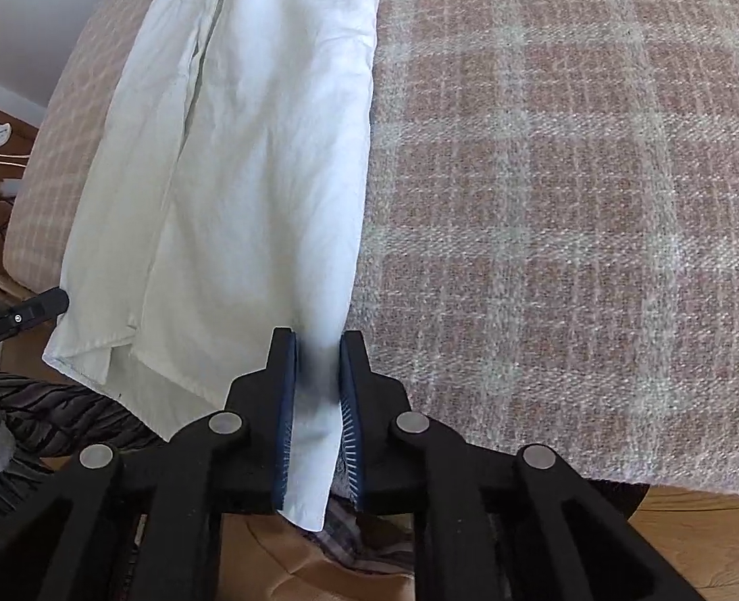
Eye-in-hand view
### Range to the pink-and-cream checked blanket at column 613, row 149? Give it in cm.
Around 10.4 cm.

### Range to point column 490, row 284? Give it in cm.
Around 11.9 cm.

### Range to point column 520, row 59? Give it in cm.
Around 12.1 cm.

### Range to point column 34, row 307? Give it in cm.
Around 20.6 cm.

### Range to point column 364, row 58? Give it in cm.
Around 14.1 cm.

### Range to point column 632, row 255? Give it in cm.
Around 9.9 cm.

